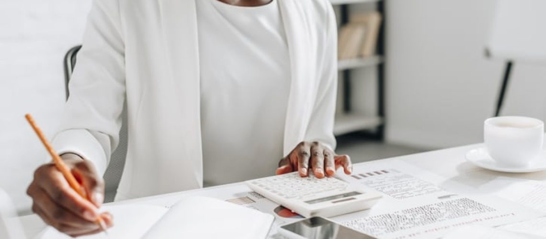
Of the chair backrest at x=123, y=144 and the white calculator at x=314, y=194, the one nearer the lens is the white calculator.
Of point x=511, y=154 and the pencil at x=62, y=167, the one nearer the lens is the pencil at x=62, y=167.
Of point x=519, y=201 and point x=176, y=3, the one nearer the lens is point x=519, y=201.
